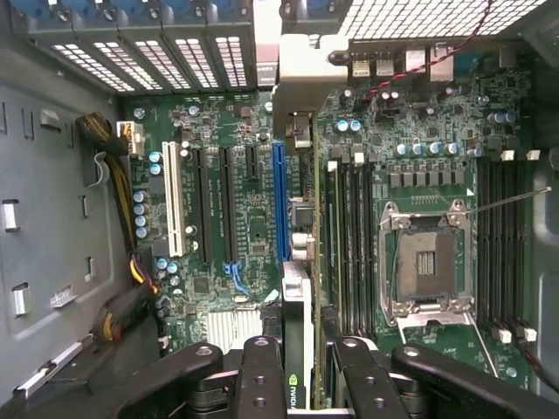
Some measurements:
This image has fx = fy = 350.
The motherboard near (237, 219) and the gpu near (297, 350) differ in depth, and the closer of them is the gpu.
